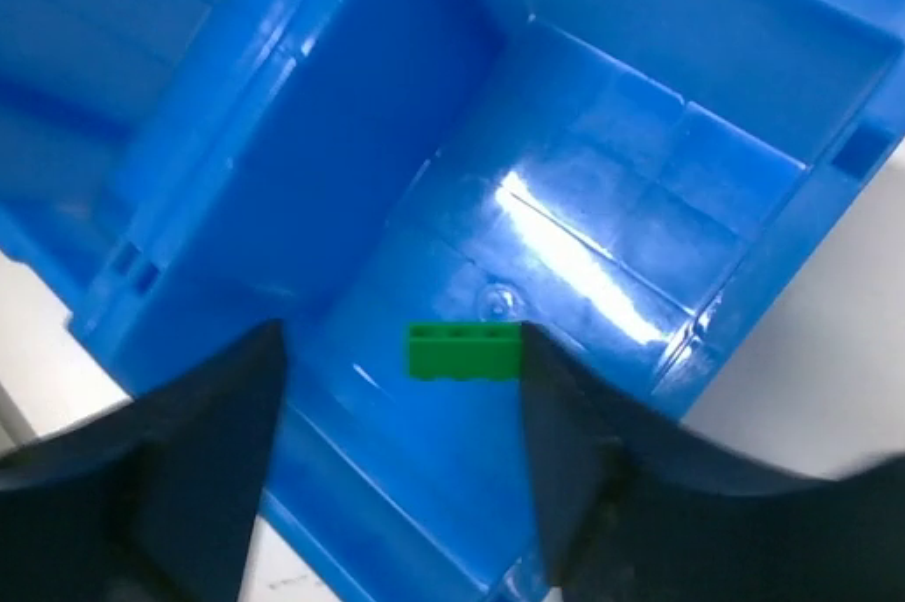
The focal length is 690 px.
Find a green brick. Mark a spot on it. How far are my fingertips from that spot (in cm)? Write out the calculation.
Where the fingertips would meet: pixel (397, 339), depth ≈ 14.9 cm
Green brick: pixel (441, 350), depth ≈ 15.4 cm
Ahead = object depth - fingertip depth = 15.4 - 14.9 = 0.5 cm
Right of the fingertips ≈ 1.0 cm
Down from the fingertips ≈ 0.3 cm
Straight-line distance = √(ahead² + right² + down²) = √(0.5² + 1.0² + 0.3²) = 1.2 cm
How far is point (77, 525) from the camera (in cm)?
6.1
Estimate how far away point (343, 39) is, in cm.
20.9
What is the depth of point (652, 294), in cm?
26.2
